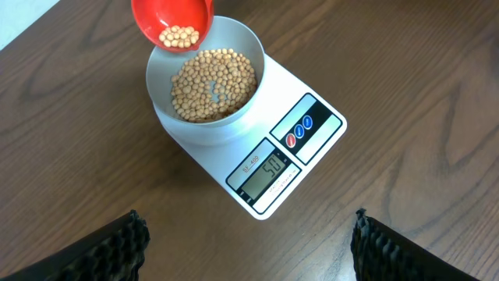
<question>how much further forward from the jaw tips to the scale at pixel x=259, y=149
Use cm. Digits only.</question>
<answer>18.1</answer>
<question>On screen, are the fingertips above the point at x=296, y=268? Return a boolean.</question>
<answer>True</answer>
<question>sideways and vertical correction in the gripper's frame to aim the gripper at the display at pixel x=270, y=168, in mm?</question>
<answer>22 right and 80 down</answer>
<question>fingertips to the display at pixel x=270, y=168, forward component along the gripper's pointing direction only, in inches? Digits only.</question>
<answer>6.6</answer>
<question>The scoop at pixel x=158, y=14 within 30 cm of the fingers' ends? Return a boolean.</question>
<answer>True</answer>
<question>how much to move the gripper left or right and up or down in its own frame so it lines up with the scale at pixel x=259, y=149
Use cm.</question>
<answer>0.9 right and 6.2 down</answer>
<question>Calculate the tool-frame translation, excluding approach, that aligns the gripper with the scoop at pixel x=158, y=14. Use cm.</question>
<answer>7.8 left and 7.4 up</answer>
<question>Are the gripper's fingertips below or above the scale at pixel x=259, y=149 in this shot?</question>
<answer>Below</answer>
